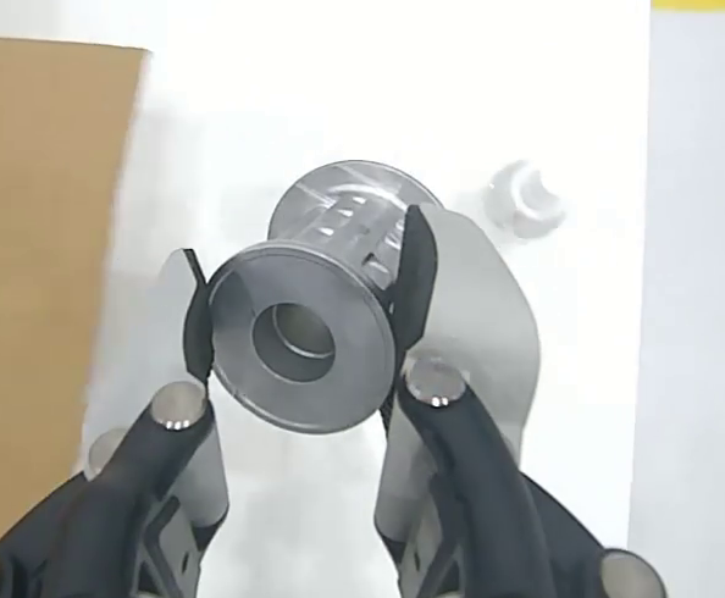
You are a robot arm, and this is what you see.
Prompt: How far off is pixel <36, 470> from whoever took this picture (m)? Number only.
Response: 0.224

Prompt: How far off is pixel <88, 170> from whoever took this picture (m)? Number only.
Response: 0.216

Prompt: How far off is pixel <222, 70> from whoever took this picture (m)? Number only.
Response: 0.373

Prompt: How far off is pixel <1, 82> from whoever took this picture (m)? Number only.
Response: 0.218

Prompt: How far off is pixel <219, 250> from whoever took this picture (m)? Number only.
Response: 0.375

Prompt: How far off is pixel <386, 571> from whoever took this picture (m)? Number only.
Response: 0.382

